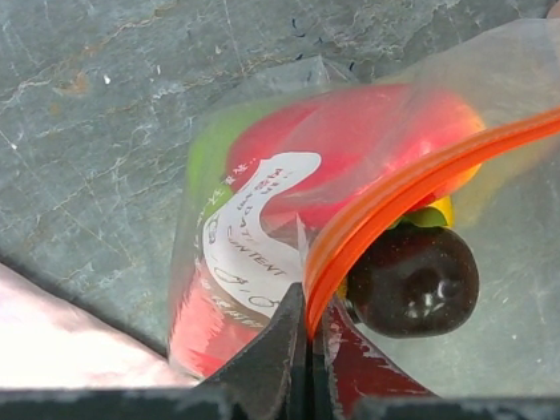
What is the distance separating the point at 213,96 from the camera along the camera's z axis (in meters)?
0.338

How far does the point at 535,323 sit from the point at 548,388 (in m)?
0.049

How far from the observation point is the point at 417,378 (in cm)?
34.9

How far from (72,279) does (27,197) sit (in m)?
0.060

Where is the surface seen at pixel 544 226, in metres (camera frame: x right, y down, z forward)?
(0.182, 0.011, 0.342)

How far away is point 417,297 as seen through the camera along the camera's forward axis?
0.789 feet

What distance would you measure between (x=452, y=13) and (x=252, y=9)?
130mm

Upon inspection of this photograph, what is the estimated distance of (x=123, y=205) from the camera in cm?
34.3

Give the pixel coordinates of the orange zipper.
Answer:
(471, 161)

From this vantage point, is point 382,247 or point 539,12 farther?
point 539,12

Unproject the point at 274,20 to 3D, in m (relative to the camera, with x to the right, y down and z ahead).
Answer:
(-0.003, -0.121, 0.335)

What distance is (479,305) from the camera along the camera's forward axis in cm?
34.6

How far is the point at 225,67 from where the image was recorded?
0.337 meters

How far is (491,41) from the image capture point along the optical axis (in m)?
0.327

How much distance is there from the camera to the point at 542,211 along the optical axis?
342 millimetres

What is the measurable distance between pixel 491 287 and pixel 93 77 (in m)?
0.295

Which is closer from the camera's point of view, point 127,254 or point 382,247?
point 382,247
